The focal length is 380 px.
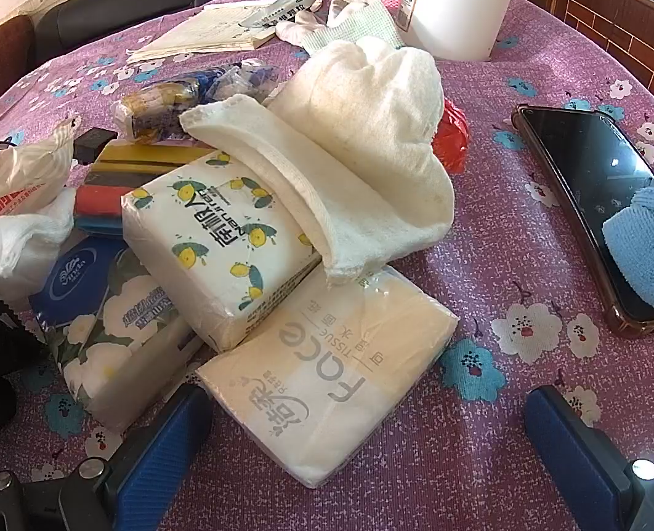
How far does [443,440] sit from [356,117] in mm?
111

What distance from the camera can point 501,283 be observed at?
0.433 feet

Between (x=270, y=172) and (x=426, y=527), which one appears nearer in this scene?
(x=426, y=527)

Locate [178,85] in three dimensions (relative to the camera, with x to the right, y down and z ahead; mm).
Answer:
(-68, -81, 148)

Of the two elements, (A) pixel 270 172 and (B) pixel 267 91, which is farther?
(B) pixel 267 91

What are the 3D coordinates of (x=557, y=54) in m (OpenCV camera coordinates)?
(0.182, -0.177, 0.231)

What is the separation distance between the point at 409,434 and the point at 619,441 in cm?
7.4

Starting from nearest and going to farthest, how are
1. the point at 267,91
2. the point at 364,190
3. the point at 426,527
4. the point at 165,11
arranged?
the point at 426,527
the point at 364,190
the point at 267,91
the point at 165,11

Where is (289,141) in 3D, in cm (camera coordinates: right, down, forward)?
(-1.4, -4.3, 12.7)

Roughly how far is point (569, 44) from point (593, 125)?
0.104 m

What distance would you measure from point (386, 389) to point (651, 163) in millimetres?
213

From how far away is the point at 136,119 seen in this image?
0.459 feet

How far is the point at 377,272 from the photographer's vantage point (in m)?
0.116

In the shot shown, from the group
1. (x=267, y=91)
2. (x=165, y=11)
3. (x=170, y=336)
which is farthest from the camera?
(x=165, y=11)

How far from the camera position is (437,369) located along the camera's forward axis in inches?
4.49

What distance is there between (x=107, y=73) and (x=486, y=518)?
1.692 feet

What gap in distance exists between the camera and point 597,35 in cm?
69.6

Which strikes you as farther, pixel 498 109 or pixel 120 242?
pixel 498 109

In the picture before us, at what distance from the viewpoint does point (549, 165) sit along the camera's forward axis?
0.165 meters

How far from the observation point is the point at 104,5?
3.447 feet

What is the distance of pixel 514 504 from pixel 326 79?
0.529 ft

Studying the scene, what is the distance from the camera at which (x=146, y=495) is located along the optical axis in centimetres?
6.8

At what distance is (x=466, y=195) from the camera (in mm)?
162
